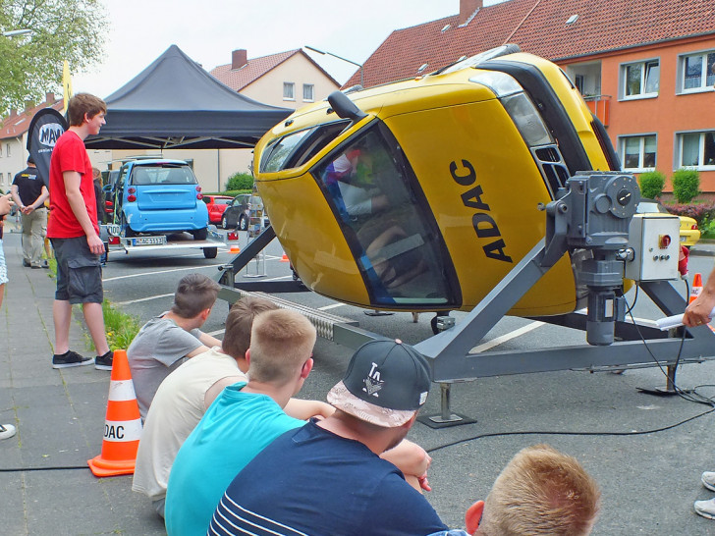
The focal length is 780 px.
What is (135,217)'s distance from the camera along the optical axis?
1573 centimetres

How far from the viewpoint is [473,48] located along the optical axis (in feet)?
130

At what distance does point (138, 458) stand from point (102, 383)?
2406 millimetres

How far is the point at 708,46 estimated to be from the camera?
94.2 feet

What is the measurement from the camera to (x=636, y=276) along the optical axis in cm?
501

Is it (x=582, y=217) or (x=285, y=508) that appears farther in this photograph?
(x=582, y=217)

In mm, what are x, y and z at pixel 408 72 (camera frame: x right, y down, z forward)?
(2767, -10720, 42688)

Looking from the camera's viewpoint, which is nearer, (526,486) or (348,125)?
(526,486)

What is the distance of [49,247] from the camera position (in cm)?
1719

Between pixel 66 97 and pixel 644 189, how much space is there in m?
22.0

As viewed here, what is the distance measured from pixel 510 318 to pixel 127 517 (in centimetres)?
621

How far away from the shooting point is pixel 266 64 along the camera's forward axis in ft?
190

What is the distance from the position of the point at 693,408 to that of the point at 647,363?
0.45 meters

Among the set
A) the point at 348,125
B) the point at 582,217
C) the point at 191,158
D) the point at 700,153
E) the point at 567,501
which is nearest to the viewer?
the point at 567,501

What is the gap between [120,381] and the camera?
4.15 m

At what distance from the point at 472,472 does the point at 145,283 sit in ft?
31.3

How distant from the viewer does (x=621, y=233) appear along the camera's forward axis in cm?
482

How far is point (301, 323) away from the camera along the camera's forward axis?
2648mm

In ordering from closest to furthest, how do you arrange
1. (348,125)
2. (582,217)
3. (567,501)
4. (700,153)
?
(567,501) → (582,217) → (348,125) → (700,153)

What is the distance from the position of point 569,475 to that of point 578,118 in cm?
372

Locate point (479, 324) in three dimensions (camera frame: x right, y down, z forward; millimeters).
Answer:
(756, 349, 4824)

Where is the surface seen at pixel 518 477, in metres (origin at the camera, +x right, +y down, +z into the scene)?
(0.35, 0.45, 1.68)

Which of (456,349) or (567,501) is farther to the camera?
(456,349)
